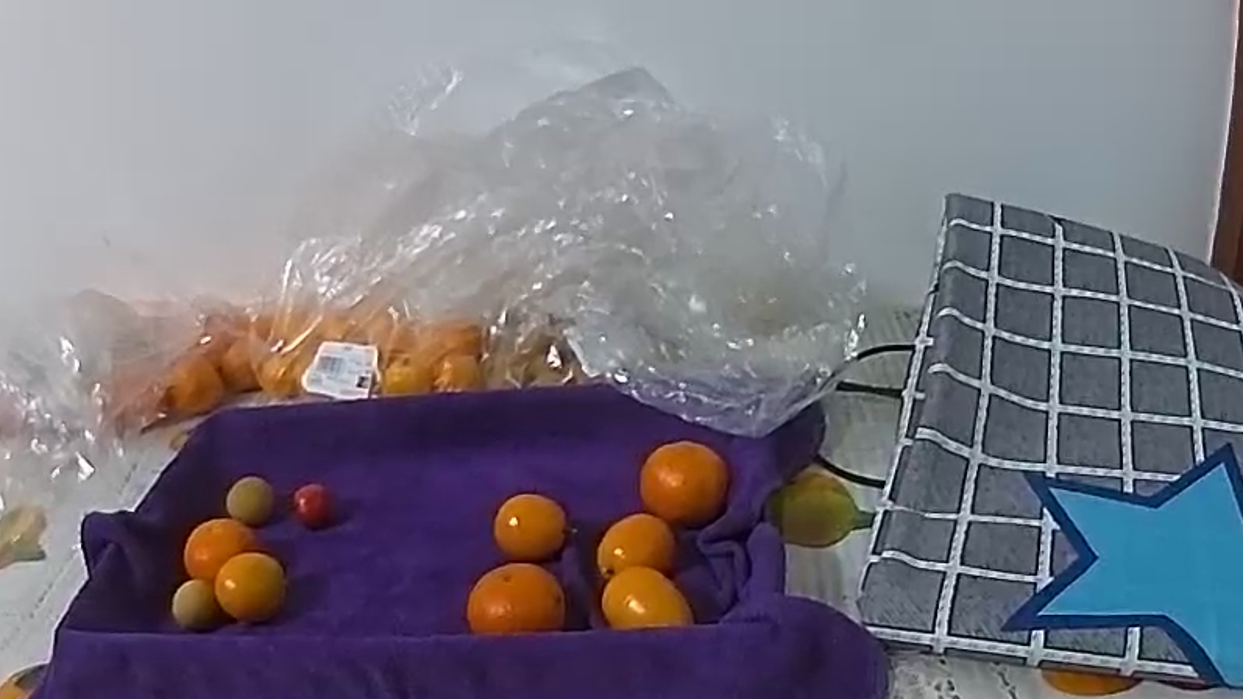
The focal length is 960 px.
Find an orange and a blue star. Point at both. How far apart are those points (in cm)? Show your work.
Orange: pixel (518, 596), depth ≈ 38.9 cm
Blue star: pixel (1186, 562), depth ≈ 39.2 cm
Difference across the image ≈ 29.1 cm
Depth difference = 39.2 − 38.9 = 0.3 cm
Straight-line distance = √(difference across the image² + depth difference²) = √(29.1² + 0.3²) = 29.1 cm
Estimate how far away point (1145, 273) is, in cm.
53.8
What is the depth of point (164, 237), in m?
0.649
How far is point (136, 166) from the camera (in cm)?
61.4
